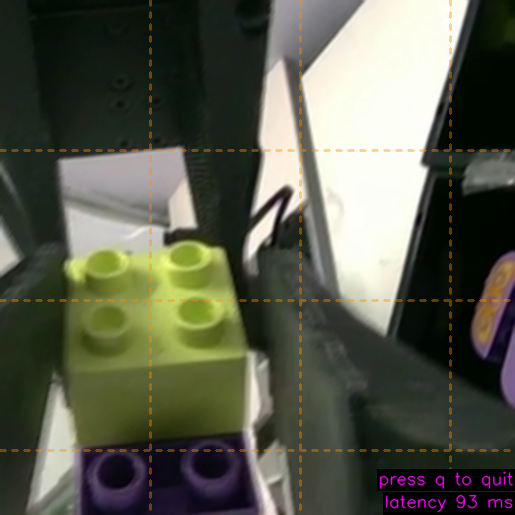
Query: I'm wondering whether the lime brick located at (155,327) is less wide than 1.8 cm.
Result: No.
